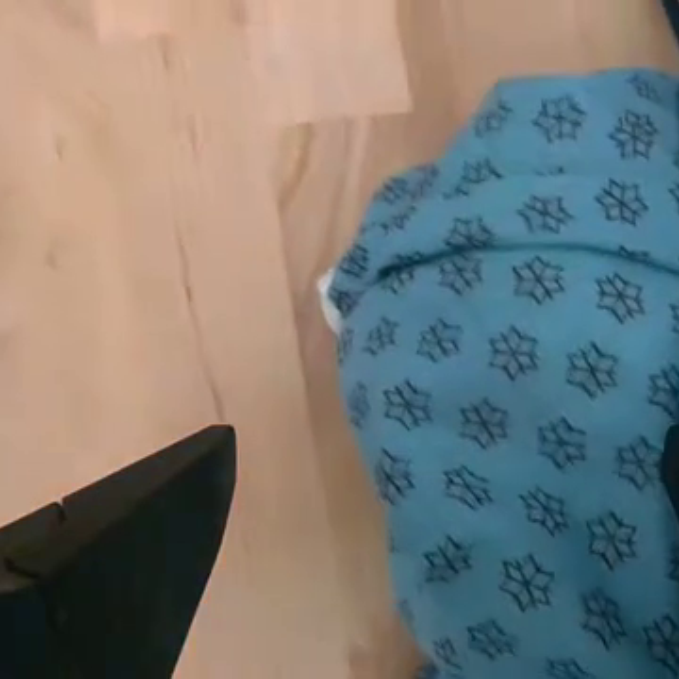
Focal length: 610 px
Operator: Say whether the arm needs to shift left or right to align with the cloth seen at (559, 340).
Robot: right
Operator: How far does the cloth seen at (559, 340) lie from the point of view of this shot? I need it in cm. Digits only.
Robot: 10.6
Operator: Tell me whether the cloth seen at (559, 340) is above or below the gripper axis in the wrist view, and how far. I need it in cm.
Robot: up 1.9
